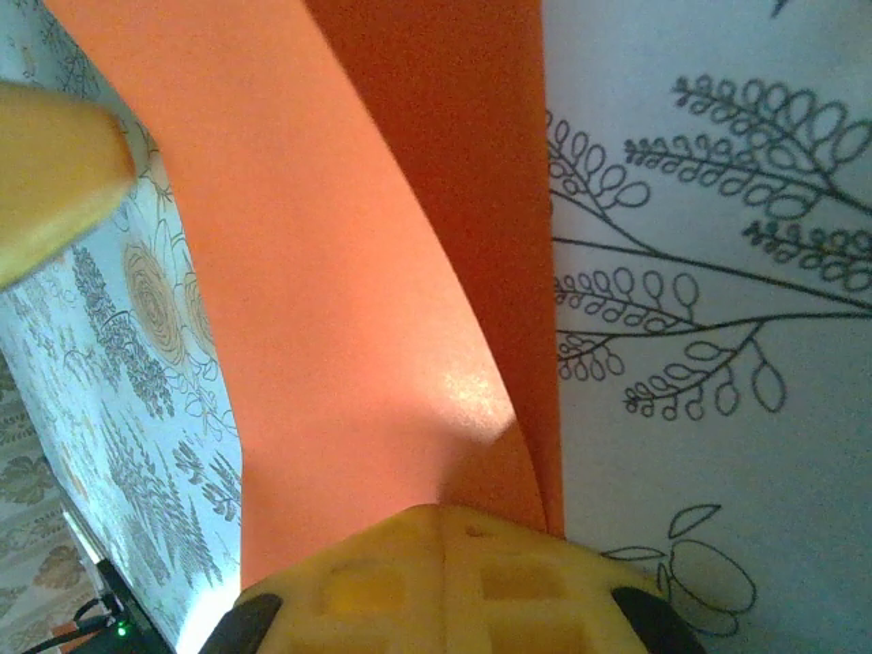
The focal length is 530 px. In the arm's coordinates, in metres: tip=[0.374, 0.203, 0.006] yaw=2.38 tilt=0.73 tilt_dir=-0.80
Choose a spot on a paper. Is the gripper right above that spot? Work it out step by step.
Paper: at (354, 271)
Spot straight below the gripper: (447, 528)
Error right in the picture ≈ -0.018 m
Error up in the picture ≈ 0.044 m
Picture right, in the arm's axes = (cos(yaw), sin(yaw)) = (cos(2.38), sin(2.38)) = (-0.724, 0.690)
Picture up, in the arm's axes = (-sin(yaw), cos(yaw)) = (-0.690, -0.724)
Move = error right · picture right + error up · picture up = -0.018 · (-0.724, 0.690) + 0.044 · (-0.690, -0.724) = (-0.017, -0.044) m
New position = tip + move = (0.374, 0.203) + (-0.017, -0.044) = (0.357, 0.159) m
Distance to move = √((-0.017)² + (-0.044)²) = 0.047 m
Lined up (within 0.02 m)? 0.047 ≥ 0.02, so no
